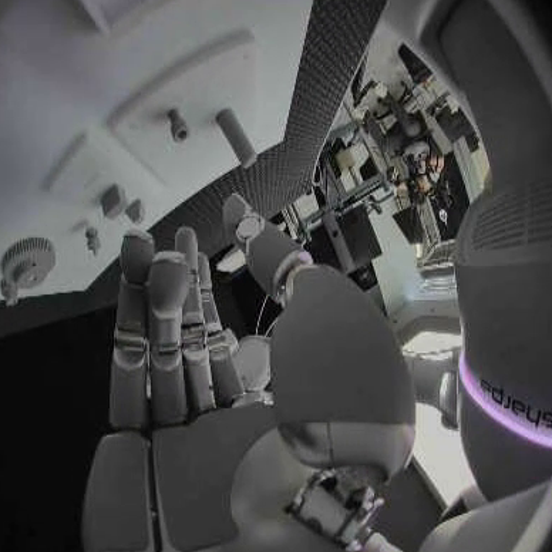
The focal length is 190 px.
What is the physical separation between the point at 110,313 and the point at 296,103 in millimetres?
561

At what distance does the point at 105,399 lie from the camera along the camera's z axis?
0.874 feet

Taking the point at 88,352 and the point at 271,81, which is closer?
the point at 271,81

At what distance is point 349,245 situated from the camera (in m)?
1.23

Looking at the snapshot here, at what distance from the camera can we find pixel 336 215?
1.26 metres

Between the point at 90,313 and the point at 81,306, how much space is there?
3.04 inches

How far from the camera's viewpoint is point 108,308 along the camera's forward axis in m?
0.38

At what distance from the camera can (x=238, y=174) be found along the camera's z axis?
0.28 metres

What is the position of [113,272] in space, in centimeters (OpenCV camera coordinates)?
(-28.7, -1.0, 25.7)

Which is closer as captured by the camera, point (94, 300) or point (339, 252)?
point (94, 300)

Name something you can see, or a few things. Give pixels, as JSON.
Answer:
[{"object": "gear", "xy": [23, 258]}]

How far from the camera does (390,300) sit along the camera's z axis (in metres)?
3.35

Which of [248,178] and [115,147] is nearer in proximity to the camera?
[115,147]

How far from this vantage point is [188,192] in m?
0.23

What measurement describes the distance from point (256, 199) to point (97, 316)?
1.514ft

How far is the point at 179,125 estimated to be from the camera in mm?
108

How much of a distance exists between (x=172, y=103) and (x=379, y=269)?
3.78 meters

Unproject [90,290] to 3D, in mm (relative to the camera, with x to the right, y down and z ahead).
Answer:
(-336, 15, 239)
